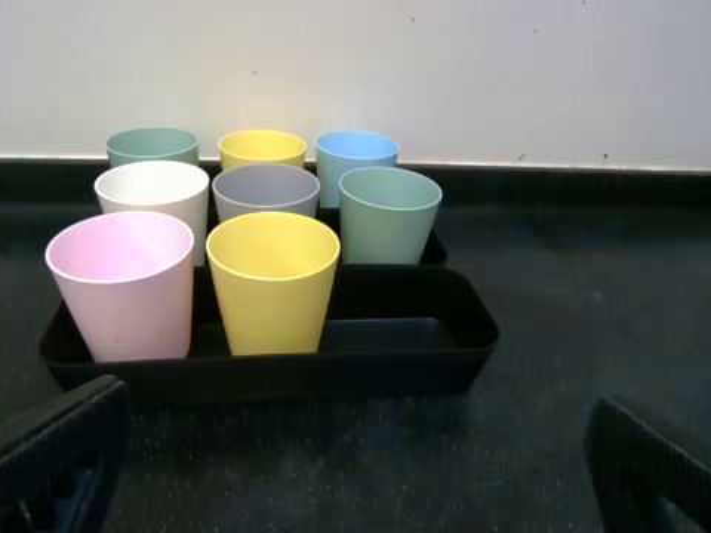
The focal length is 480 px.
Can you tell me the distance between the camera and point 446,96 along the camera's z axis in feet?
1.641

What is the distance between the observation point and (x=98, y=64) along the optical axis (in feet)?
1.435

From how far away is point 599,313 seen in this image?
410 millimetres

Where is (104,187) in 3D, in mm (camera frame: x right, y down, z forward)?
(-181, -57, 336)

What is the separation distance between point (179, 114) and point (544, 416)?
42.1 centimetres

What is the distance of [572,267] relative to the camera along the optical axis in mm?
480

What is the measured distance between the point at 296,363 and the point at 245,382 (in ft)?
0.111

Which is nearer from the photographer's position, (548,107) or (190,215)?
(190,215)

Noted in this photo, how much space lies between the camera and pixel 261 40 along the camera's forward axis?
17.72 inches

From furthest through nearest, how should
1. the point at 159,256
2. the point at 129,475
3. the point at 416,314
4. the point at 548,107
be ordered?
the point at 548,107 > the point at 416,314 > the point at 159,256 > the point at 129,475

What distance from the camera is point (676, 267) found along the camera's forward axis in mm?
501

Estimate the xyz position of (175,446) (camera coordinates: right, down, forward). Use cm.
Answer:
(-10.1, 10.1, 26.3)

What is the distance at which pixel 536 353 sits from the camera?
1.174 feet

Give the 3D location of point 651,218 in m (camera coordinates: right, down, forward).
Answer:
(0.368, -0.060, 0.613)

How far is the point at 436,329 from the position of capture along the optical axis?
370 millimetres

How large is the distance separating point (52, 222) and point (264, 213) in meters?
0.285

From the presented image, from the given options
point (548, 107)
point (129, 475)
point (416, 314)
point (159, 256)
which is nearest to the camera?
point (129, 475)

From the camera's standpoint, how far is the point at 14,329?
331 mm

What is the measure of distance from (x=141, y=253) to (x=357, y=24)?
299 millimetres

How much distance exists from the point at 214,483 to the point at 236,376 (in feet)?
0.193

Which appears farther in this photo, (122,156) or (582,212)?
(582,212)

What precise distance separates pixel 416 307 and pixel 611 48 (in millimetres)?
355
